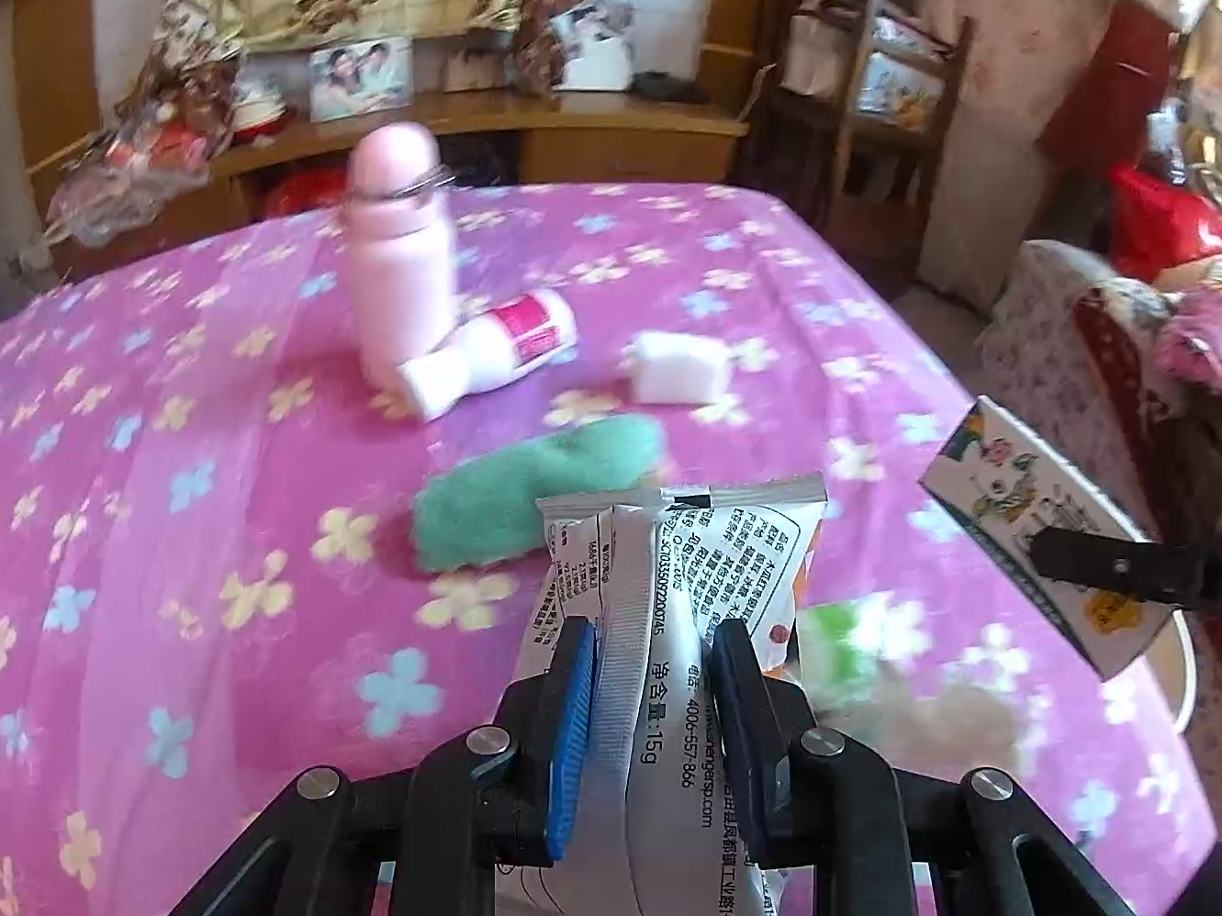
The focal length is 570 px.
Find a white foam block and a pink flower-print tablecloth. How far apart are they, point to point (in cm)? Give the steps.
White foam block: at (675, 366), depth ≈ 34.8 cm
Pink flower-print tablecloth: at (202, 417), depth ≈ 30.5 cm
Offset across the image ≈ 33.5 cm
Depth offset = 34.8 − 30.5 = 4.3 cm
Total distance = √(offset across the image² + depth offset²) = √(33.5² + 4.3²) = 33.8 cm
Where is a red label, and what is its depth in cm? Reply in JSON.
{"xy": [535, 326], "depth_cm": 33.6}
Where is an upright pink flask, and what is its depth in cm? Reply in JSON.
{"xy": [399, 256], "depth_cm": 27.2}
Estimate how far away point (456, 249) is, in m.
0.480
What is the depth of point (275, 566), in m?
0.250
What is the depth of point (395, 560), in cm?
26.6
